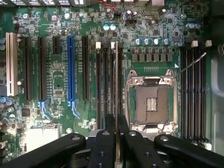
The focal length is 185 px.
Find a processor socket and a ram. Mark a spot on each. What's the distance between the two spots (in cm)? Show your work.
Processor socket: at (151, 101), depth ≈ 27.1 cm
Ram: at (116, 84), depth ≈ 26.7 cm
Gap across the image ≈ 5.7 cm
Depth gap = 27.1 − 26.7 = 0.4 cm
Total distance = √(gap across the image² + depth gap²) = √(5.7² + 0.4²) = 5.7 cm
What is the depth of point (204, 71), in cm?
27.1
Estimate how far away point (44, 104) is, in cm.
25.0
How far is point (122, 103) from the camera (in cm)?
26.9
